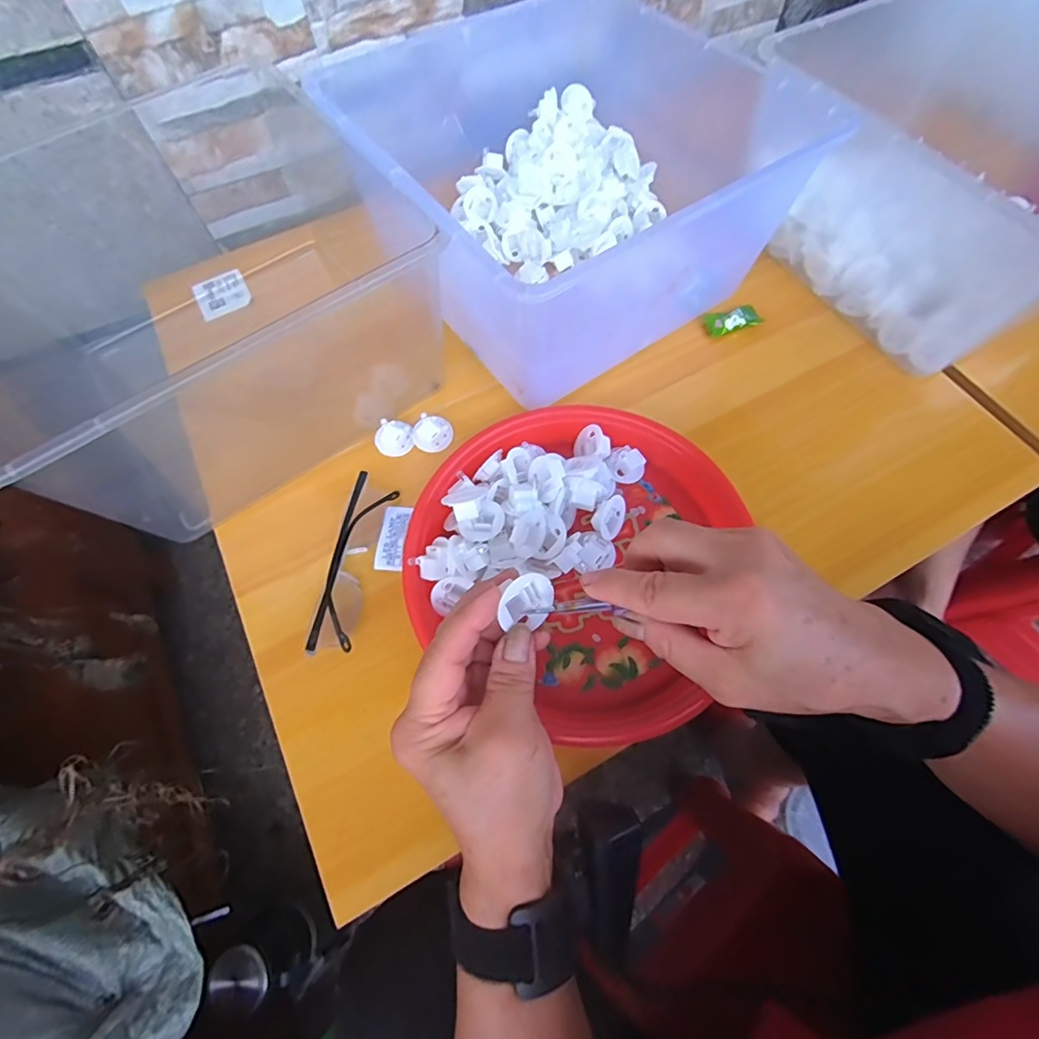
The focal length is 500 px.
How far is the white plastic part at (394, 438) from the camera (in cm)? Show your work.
Edge pixels: (374, 438), (413, 438)
Actual span ≈ 3.2 cm
Span in the image = 413 - 374 = 39 px
Distance = focal length * actual span / span in the image = 500 * 3.2 / 39 = 41.0 cm
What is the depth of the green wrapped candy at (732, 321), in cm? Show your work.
Edge pixels: (703, 328), (758, 314)
Actual span ≈ 5.1 cm
Span in the image = sqrt((758 - 703)^2 + (328 - 314)^2) = 57 px
Distance = focal length * actual span / span in the image = 500 * 5.1 / 57 = 44.7 cm
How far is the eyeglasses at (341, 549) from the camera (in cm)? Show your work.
Edge pixels: (367, 472), (309, 654)
Actual span ≈ 13.7 cm
Span in the image = sqrt((367 - 309)^2 + (654 - 472)^2) = 191 px
Distance = focal length * actual span / span in the image = 500 * 13.7 / 191 = 35.9 cm
